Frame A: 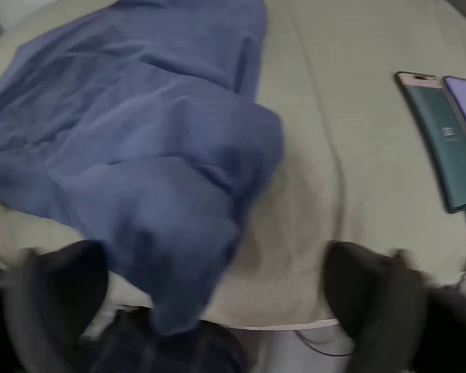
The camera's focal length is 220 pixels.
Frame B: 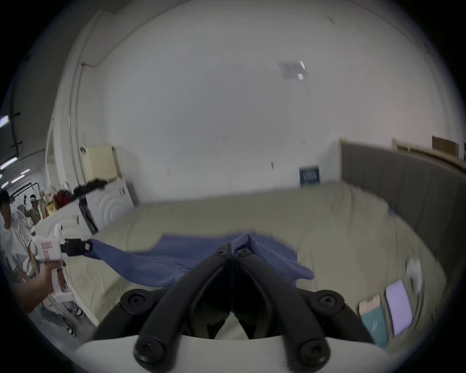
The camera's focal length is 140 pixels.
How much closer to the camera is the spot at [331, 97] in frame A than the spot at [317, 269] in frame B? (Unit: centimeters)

14.2 centimeters

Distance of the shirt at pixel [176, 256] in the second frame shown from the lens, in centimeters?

47.7 centimeters

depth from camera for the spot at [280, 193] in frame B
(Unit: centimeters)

92.2 centimeters

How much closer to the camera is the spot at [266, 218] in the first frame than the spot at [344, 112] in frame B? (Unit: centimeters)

64.6 centimeters

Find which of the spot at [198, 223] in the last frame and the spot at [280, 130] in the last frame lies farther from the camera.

the spot at [280, 130] in the last frame

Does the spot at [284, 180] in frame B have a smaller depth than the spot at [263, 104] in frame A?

no

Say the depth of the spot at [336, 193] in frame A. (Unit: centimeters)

14.6 centimeters

